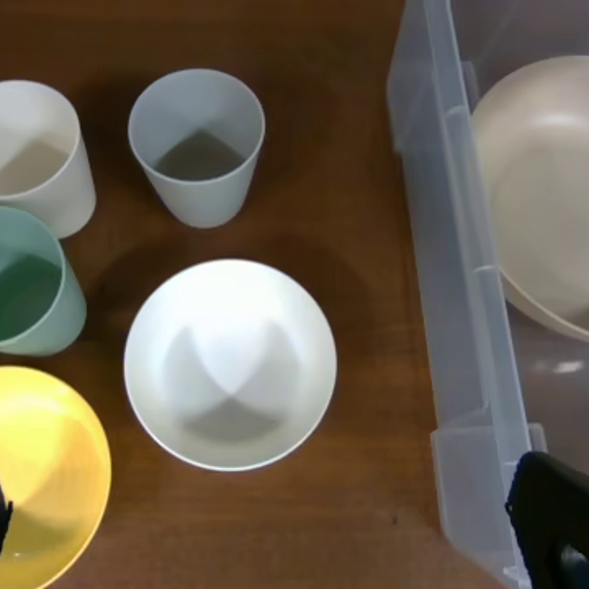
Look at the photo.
> Which direction, right or left, would a camera pan that heads away from the white cup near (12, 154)?
[A] left
[B] right
[B]
> Which sideways direction, right or left, would bring the gripper nearer to the white cup as the camera sees it?
[A] right
[B] left
[B]
